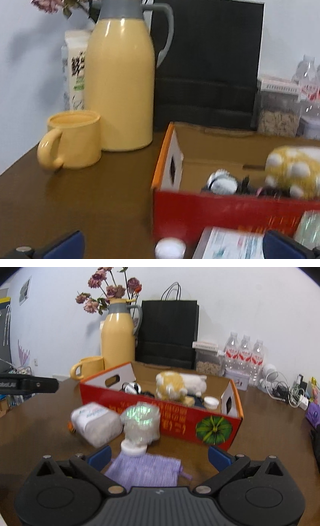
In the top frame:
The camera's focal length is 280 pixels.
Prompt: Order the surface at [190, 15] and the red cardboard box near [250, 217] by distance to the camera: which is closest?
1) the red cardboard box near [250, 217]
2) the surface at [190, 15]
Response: 1

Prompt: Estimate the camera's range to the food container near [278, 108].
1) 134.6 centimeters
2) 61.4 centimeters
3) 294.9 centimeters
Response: 2

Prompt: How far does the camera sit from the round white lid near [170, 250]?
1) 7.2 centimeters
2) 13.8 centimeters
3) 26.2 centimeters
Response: 3

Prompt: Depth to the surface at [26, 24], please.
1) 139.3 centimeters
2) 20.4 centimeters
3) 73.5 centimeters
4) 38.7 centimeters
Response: 3

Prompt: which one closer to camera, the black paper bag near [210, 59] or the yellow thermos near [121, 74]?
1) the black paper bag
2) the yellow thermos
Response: 2

